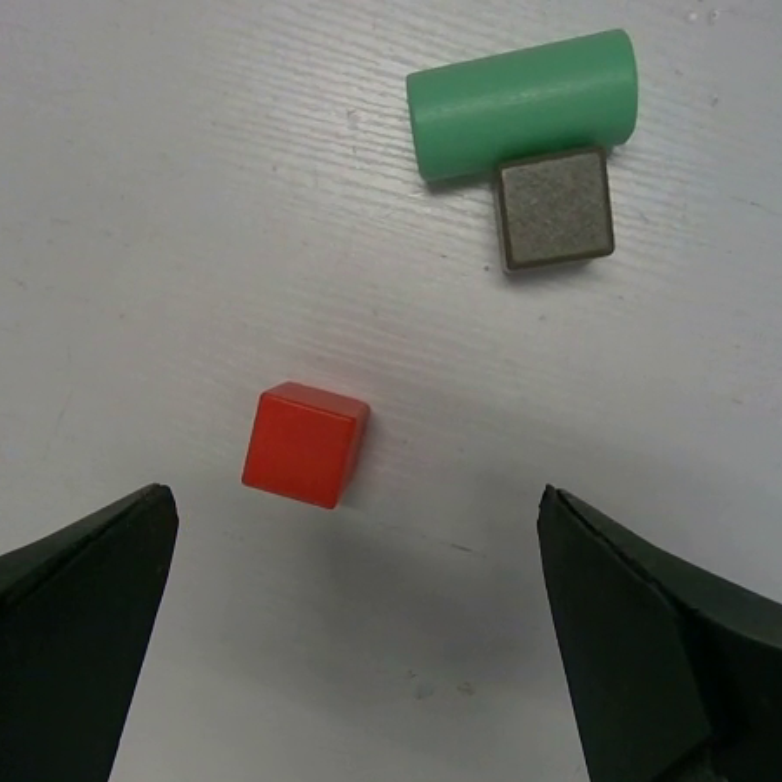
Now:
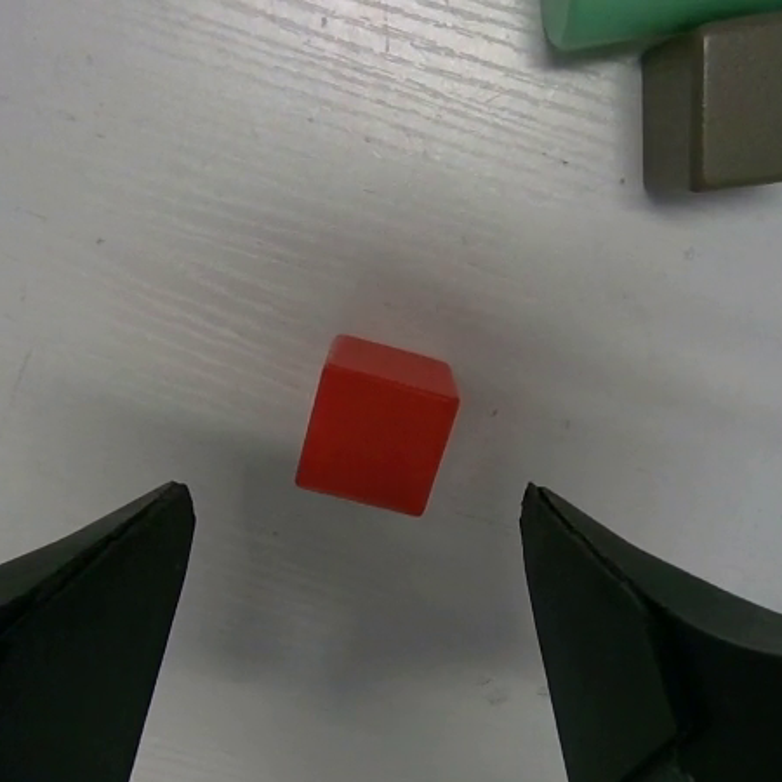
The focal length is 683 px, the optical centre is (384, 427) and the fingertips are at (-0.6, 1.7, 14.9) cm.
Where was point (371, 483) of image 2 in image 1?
[295, 482]
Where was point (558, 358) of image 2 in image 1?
[450, 399]
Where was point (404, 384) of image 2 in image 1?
[316, 408]
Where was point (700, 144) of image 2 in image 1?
[508, 237]
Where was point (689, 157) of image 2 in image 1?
[505, 247]
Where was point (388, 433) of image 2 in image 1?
[306, 444]
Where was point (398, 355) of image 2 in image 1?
[326, 394]
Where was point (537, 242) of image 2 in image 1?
[428, 312]
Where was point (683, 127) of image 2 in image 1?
[502, 228]
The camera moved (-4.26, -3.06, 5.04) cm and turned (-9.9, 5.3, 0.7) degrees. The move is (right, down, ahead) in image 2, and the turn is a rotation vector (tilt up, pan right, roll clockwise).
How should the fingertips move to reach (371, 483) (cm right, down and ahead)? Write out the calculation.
In image 1: (295, 482)
Lens distortion: small
With the camera's turn undone = (295, 482) rotated by (9.9, -5.3, -0.7) degrees = (229, 365)
Shift in x = 229 - 371 = -142 px
Pixels from centre = 229 - 384 = -155 px
Depth = (focal length * move right - pixels from centre * move ahead) / shift = (683 * (-4.26) - (-155) * 5.04) / (-142) = (-2909.58 - (-781.2)) / (-142) = -2128.38 / (-142) = 15.0 cm
Right of the camera = (x - centre x) * depth / focal length = (371 - 384) * 15.0 / 683 = -0.3 cm
Down from the camera = (y - centre y) * depth / focal length = (483 - 427) * 15.0 / 683 = 1.2 cm
From the fingertips = (right, down, depth) - fingertips = (-0.3, 1.2, 15.0) - (-0.6, 1.7, 14.9) = (0.3, -0.5, 0.1) cm
Between the fingers? yes
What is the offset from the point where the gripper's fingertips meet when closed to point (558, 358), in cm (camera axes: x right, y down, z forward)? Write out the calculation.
In image 1: (450, 399)
Lens distortion: small
With the camera's turn undone = (450, 399) rotated by (9.9, -5.3, -0.7) degrees = (386, 279)
Shift in x = 386 - 558 = -172 px
Pixels from centre = 386 - 384 = 2 px
Depth = (focal length * move right - pixels from centre * move ahead) / shift = (683 * (-4.26) - 2 * 5.04) / (-172) = (-2909.58 - 10.08) / (-172) = -2919.66 / (-172) = 17.0 cm
Right of the camera = (x - centre x) * depth / focal length = (558 - 384) * 17.0 / 683 = 4.3 cm
Down from the camera = (y - centre y) * depth / focal length = (358 - 427) * 17.0 / 683 = -1.7 cm
From the fingertips = (right, down, depth) - fingertips = (4.3, -1.7, 17.0) - (-0.6, 1.7, 14.9) = (4.9, -3.4, 2.1) cm
Between the fingers? no
